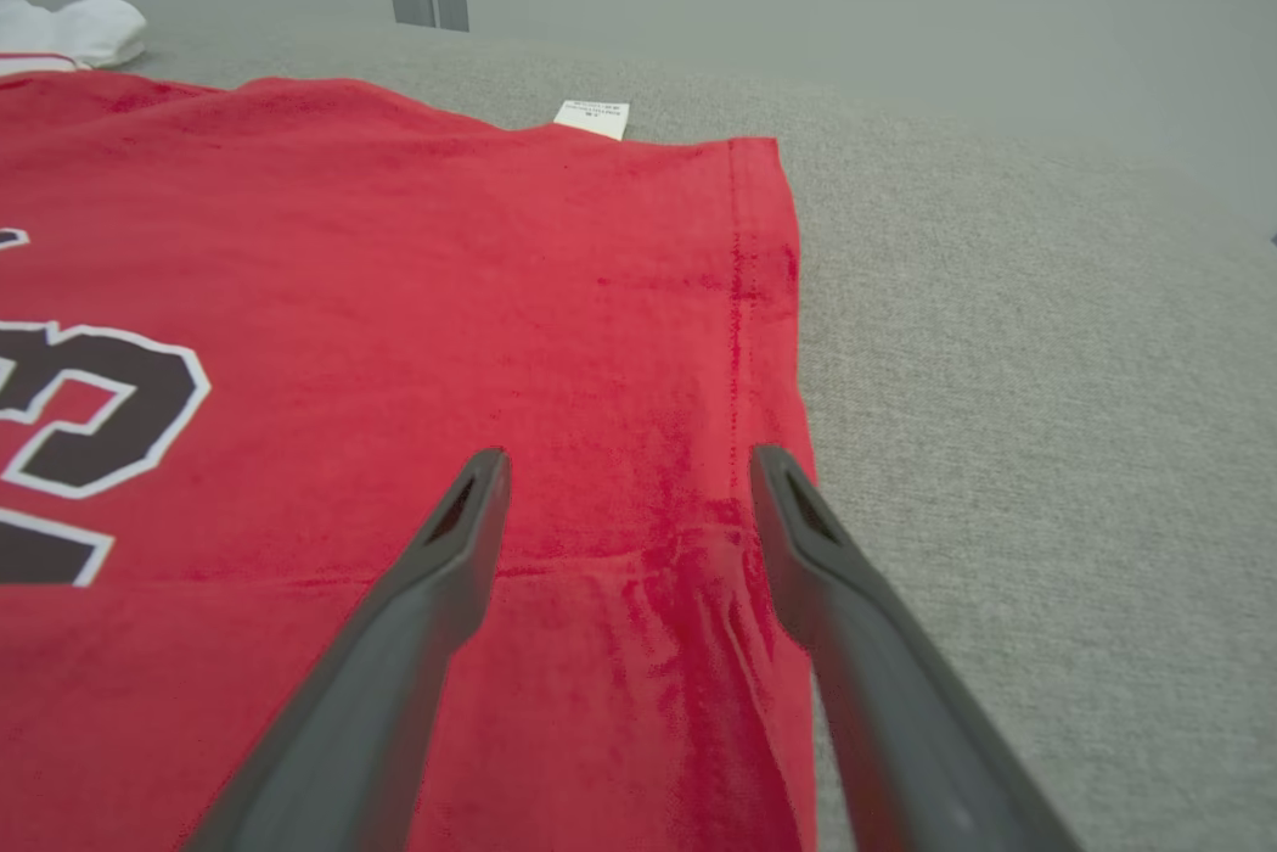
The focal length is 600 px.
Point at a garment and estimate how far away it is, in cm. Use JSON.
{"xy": [285, 286], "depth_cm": 16.6}
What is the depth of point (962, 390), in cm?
17.0
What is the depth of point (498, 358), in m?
0.16
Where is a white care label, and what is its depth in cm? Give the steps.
Pixel: (592, 116)
Edges: (556, 117), (625, 121)
Size in the image = √((625 − 556)² + (121 − 117)²) = 69 px
Actual size ≈ 2.7 cm
Depth = focal length × actual size / size in the image = 600 × 2.7 / 69 = 23.5 cm
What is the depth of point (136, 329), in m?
0.15
